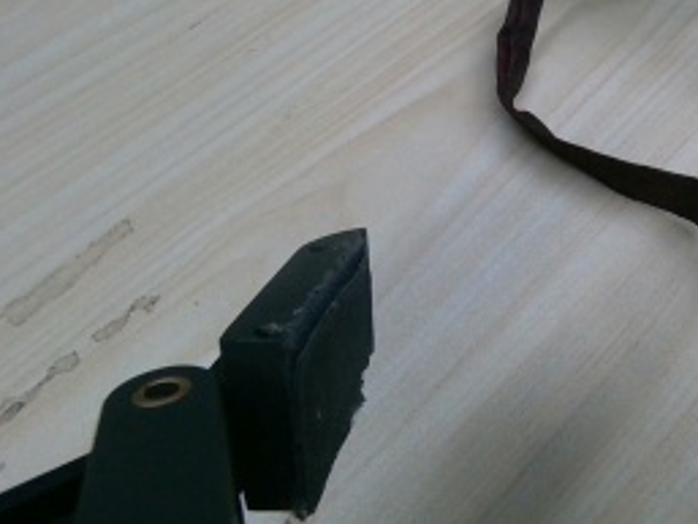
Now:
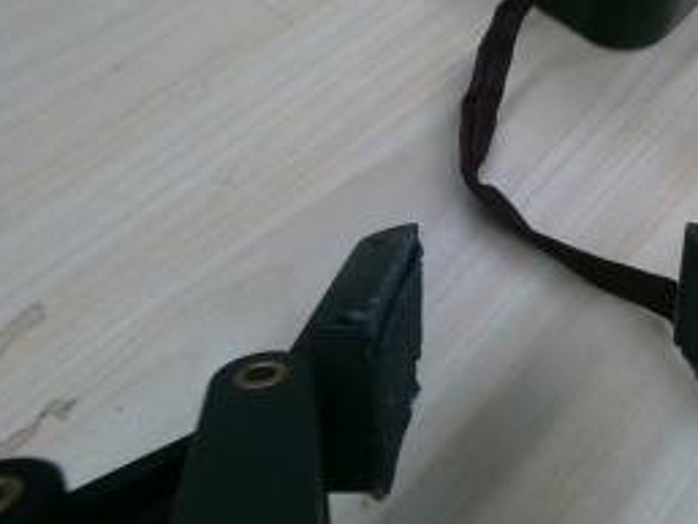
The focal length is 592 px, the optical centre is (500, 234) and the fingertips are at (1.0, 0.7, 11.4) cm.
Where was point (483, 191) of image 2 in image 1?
[519, 116]
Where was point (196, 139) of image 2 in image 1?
[261, 82]
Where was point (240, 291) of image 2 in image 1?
[299, 206]
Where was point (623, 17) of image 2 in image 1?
out of view
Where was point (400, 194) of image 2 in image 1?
[442, 122]
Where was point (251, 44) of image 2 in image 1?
[308, 2]
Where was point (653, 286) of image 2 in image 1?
[682, 192]
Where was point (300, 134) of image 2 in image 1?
[352, 74]
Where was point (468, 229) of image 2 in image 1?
[505, 149]
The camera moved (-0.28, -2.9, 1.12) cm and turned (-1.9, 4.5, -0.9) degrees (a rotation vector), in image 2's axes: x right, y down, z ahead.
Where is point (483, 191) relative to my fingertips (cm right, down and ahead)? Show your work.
Same point in image 1: (519, 116)
Lens distortion: small
Without the rotation = (519, 116) rotated by (1.9, -4.5, 0.9) degrees = (474, 95)
Parallax in y = 95 - 191 = -96 px
Pixels from centre = 95 - 234 = -139 px
Depth = (focal length * move down - pixels from centre * move ahead) / parallax = (592 * (-2.9) - (-139) * 1.12) / (-96) = (-1716.8 - (-155.68)) / (-96) = -1561.12 / (-96) = 16.3 cm
Right of the camera = (x - centre x) * depth / focal length = (483 - 500) * 16.3 / 592 = -0.5 cm
Down from the camera = (y - centre y) * depth / focal length = (191 - 234) * 16.3 / 592 = -1.2 cm
Offset = (right, down, depth) - fingertips = (-0.5, -1.2, 16.3) - (1.0, 0.7, 11.4) = (-1.5, -1.9, 4.9) cm
Between the fingers? no
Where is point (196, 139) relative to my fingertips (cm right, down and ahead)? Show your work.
Same point in image 1: (261, 82)
Lens distortion: small
Without the rotation = (261, 82) rotated by (1.9, -4.5, 0.9) degrees = (205, 51)
Parallax in y = 51 - 139 = -88 px
Pixels from centre = 51 - 234 = -183 px
Depth = (focal length * move down - pixels from centre * move ahead) / parallax = (592 * (-2.9) - (-183) * 1.12) / (-88) = (-1716.8 - (-204.96)) / (-88) = -1511.84 / (-88) = 17.2 cm
Right of the camera = (x - centre x) * depth / focal length = (196 - 500) * 17.2 / 592 = -8.8 cm
Down from the camera = (y - centre y) * depth / focal length = (139 - 234) * 17.2 / 592 = -2.8 cm
Offset = (right, down, depth) - fingertips = (-8.8, -2.8, 17.2) - (1.0, 0.7, 11.4) = (-9.8, -3.5, 5.8) cm
Between the fingers? no
